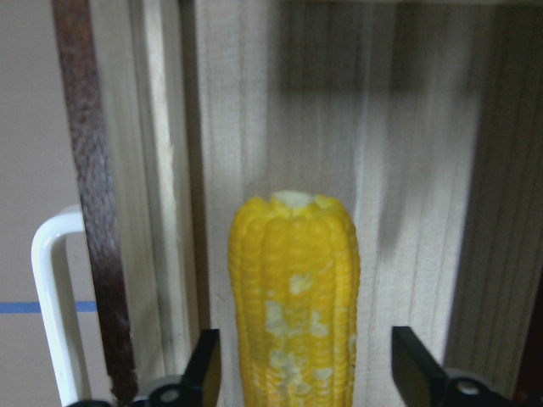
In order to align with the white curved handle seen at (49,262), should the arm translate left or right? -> Left
